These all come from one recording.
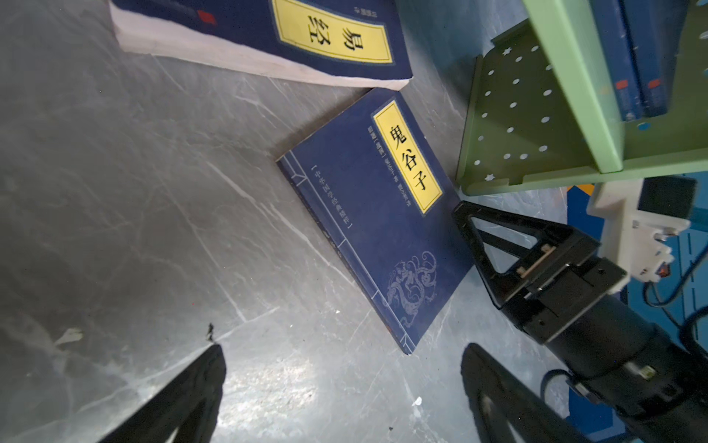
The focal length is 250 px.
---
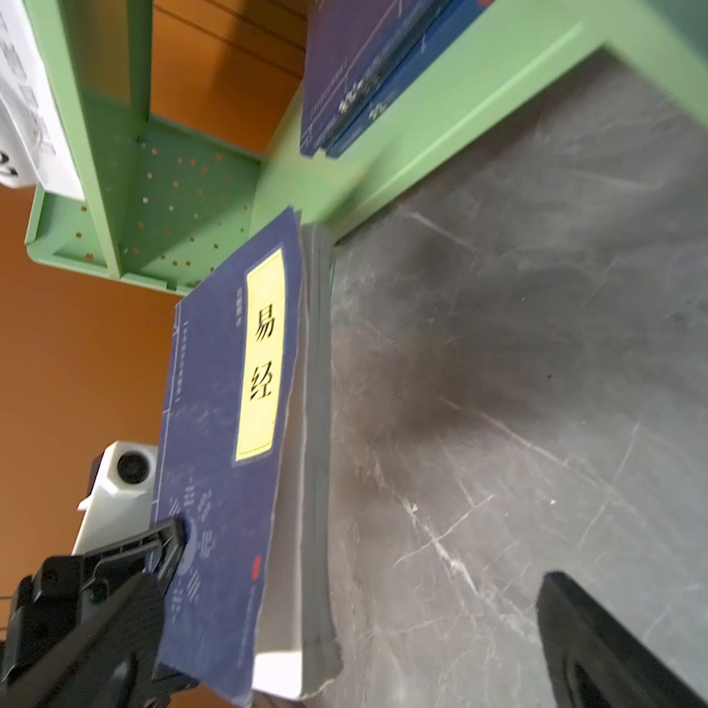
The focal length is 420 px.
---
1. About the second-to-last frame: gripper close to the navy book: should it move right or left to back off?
left
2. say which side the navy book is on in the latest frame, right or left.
left
